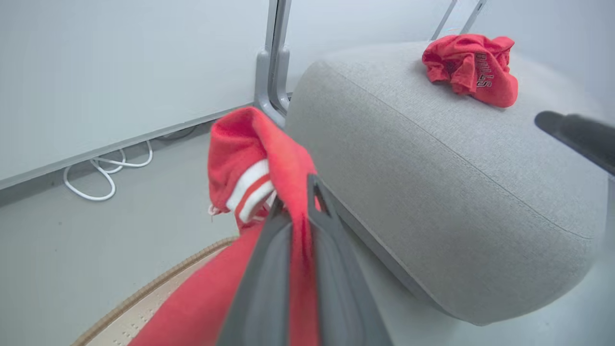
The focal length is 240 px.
Along the camera's viewing axis, point [445, 183] is 32.2 cm out.
In this image, the depth of point [509, 174] is roughly 29.4 cm.
The depth of point [434, 129] is 33.9 cm.
